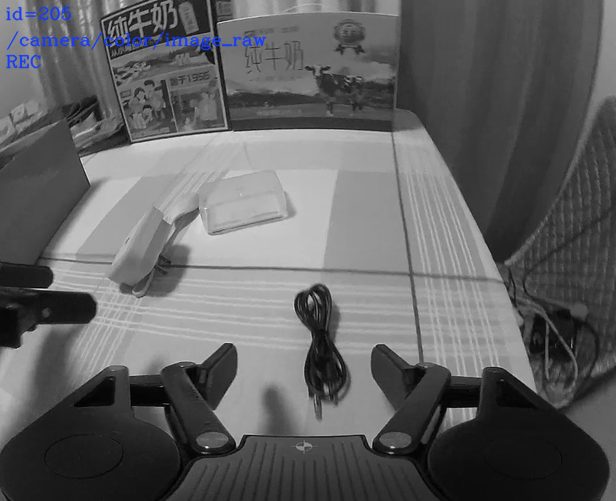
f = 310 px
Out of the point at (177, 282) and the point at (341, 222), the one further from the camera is the point at (341, 222).
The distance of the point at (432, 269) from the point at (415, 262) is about 1.7 cm.
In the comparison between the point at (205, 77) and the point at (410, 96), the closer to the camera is the point at (205, 77).
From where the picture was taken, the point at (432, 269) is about 25.7 cm away.
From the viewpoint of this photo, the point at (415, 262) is 26.4 cm away.
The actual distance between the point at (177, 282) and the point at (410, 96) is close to 55.3 cm.
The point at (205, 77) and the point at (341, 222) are 35.4 cm apart.
